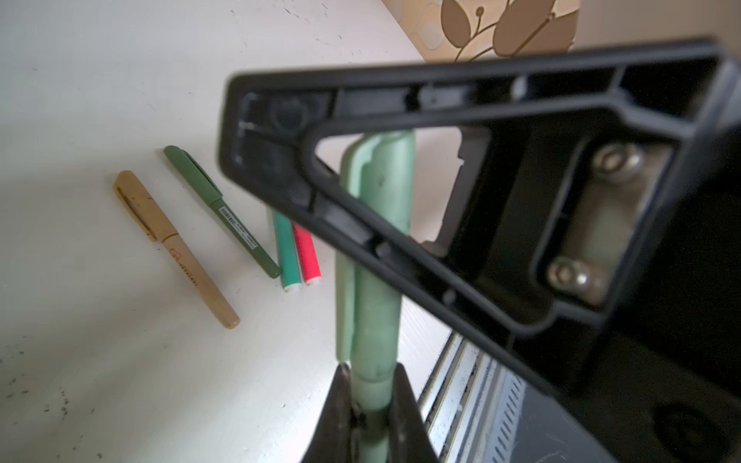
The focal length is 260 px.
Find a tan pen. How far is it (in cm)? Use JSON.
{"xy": [132, 193], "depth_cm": 19.0}
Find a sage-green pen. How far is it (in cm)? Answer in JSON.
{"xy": [181, 159], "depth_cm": 21.9}
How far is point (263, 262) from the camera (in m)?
0.223
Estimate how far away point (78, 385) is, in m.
0.149
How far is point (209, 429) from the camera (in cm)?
17.0
